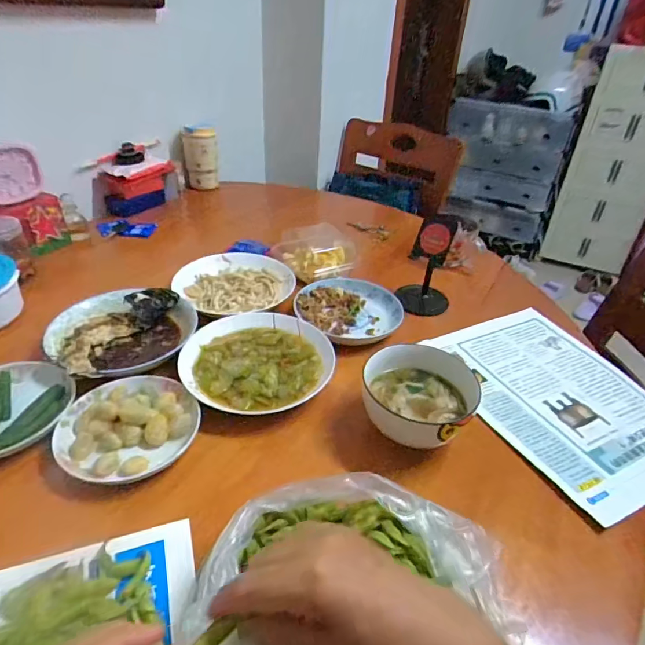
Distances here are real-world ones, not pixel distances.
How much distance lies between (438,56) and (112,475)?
203.6 cm

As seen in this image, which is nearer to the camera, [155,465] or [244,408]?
[155,465]

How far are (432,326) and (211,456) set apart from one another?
0.59 m

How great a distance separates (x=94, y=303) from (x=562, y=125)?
245.0cm

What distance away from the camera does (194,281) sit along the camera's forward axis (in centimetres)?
79.5

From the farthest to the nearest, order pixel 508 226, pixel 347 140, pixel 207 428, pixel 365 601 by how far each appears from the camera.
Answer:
1. pixel 508 226
2. pixel 347 140
3. pixel 207 428
4. pixel 365 601

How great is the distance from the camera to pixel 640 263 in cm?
86.1

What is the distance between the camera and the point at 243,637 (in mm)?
332

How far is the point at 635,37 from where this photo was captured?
2174 mm

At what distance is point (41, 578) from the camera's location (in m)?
0.40

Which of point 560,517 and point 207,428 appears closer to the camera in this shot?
point 560,517

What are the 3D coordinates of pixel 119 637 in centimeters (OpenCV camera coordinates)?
(-10.6, 16.4, 23.3)

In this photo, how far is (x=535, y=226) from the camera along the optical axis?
2584mm

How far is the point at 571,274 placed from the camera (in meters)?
2.40

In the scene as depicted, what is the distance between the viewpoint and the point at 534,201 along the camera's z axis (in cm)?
252.2

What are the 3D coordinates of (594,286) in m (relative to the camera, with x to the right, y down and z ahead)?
(1.363, -0.181, 2.244)

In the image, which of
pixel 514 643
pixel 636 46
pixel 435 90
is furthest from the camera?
pixel 636 46

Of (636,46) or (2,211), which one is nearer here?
(2,211)

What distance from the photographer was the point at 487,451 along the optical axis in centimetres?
53.6

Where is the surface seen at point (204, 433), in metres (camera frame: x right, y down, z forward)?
(-0.145, 0.137, 0.550)

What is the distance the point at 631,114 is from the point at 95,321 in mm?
2691

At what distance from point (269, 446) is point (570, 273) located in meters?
2.38

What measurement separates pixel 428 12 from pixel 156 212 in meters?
1.44
